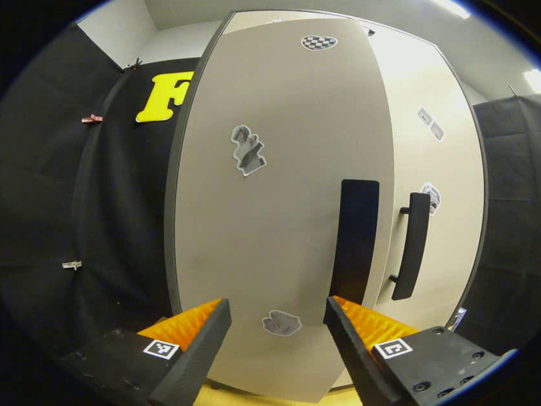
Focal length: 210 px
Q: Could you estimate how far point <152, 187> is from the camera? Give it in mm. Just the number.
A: 716
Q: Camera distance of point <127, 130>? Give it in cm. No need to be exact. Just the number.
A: 69
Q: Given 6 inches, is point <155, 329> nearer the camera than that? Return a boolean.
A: True
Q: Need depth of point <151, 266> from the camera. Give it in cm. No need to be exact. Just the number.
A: 71
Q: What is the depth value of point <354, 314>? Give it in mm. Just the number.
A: 108
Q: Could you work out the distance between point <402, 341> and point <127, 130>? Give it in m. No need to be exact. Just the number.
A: 1.04
